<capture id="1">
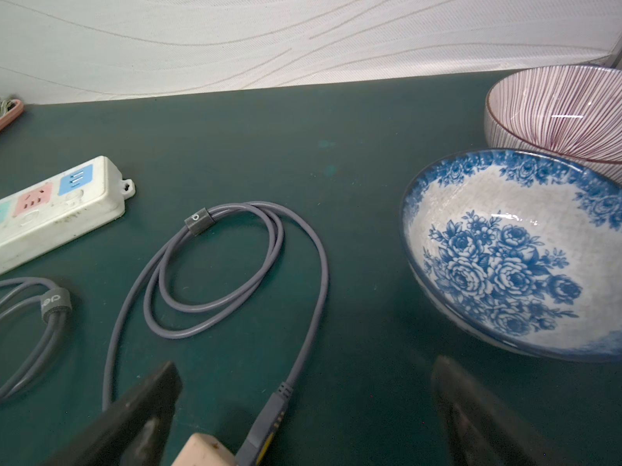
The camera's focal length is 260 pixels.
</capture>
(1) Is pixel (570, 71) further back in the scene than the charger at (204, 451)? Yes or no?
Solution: yes
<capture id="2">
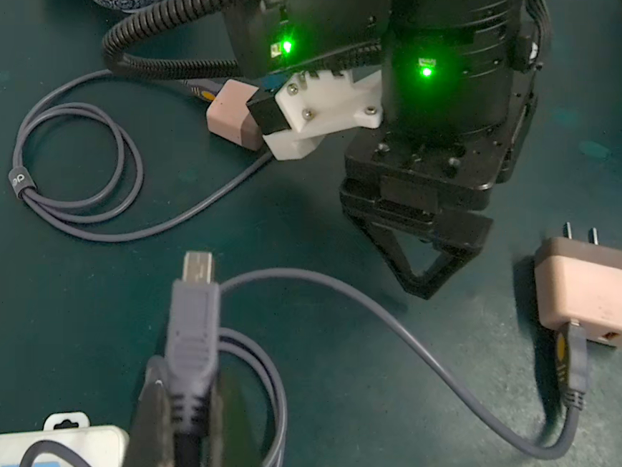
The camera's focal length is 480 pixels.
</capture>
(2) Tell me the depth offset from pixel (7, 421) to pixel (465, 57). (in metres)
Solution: -0.068 m
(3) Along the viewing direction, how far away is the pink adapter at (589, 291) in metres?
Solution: 0.322 m
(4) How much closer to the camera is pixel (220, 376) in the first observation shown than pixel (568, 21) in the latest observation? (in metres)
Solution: 0.290 m
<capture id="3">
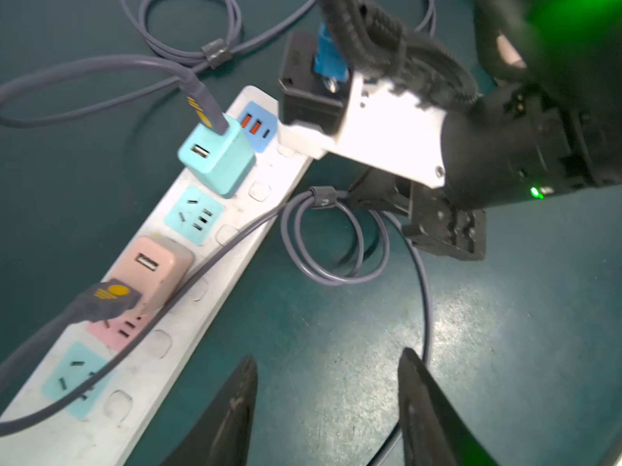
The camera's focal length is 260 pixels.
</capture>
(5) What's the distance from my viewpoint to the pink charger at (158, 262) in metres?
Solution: 0.170 m
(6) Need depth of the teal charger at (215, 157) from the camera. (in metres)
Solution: 0.163 m
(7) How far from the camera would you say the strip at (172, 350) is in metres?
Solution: 0.188 m
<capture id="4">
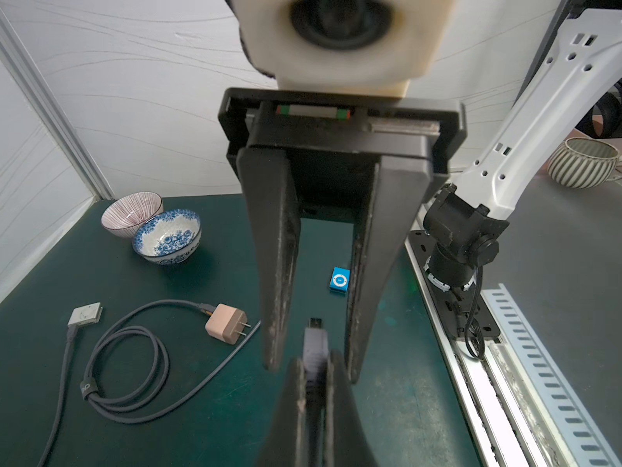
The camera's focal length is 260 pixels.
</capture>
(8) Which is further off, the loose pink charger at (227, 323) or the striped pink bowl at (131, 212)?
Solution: the striped pink bowl
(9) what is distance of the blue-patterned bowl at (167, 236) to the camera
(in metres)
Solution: 0.511 m
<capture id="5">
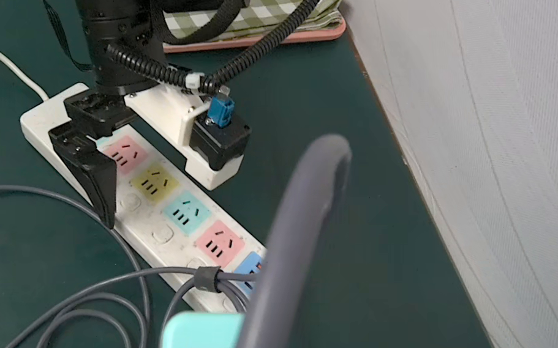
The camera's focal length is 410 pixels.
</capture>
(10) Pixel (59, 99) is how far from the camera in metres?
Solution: 0.409 m
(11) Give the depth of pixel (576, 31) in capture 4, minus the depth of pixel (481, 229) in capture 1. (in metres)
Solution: 0.070 m
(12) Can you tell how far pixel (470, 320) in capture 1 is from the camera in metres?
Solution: 0.122 m
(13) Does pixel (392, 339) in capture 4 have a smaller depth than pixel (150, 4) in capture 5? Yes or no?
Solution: no
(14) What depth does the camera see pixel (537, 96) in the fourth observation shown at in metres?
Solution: 0.278 m
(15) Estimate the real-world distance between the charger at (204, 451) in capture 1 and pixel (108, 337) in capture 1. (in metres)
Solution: 0.127 m
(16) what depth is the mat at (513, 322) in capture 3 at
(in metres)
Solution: 0.234 m
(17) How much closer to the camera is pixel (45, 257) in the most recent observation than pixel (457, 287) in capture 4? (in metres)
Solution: 0.068 m
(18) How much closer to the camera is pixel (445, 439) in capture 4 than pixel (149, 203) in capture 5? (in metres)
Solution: 0.081 m
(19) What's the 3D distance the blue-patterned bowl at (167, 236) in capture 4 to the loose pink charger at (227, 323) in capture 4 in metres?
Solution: 0.244 m
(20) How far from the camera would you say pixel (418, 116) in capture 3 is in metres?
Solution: 0.131 m
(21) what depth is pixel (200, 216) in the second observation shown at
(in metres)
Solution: 0.347 m
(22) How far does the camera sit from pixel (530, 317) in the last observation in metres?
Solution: 0.439 m
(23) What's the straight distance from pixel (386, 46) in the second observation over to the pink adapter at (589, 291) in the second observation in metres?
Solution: 0.189 m
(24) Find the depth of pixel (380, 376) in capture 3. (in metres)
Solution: 0.219 m
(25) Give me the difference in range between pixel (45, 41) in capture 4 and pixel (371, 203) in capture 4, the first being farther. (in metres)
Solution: 0.372 m
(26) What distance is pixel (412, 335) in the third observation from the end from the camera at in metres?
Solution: 0.226 m
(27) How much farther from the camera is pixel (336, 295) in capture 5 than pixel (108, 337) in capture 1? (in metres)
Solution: 0.230 m
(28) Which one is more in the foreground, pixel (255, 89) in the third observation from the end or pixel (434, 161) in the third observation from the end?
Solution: pixel (434, 161) in the third observation from the end
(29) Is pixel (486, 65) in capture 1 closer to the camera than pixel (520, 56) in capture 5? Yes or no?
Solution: yes
